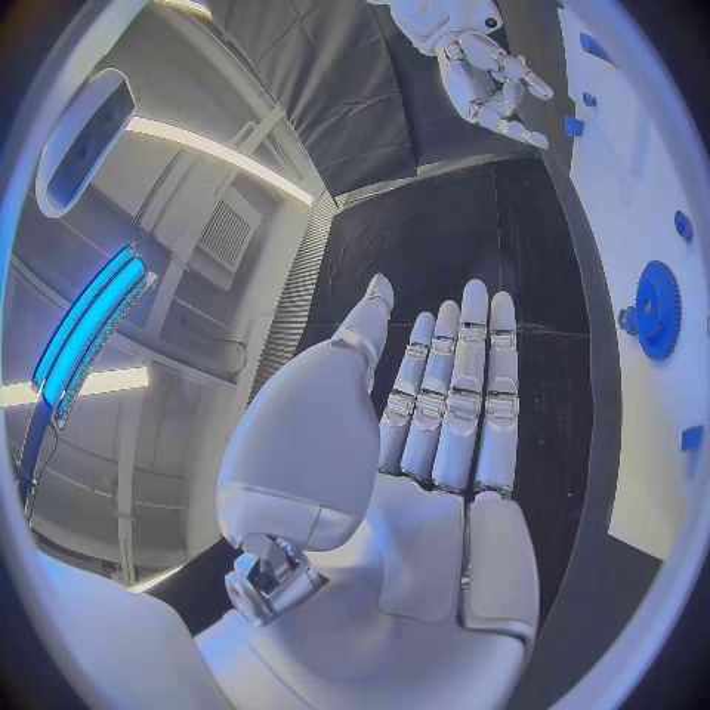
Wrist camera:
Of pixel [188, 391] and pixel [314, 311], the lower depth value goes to pixel [314, 311].
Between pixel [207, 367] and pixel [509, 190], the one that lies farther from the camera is pixel [207, 367].
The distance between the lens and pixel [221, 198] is 1.6m.
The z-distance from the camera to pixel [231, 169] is 1.5m.
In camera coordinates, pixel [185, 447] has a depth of 1.6m.
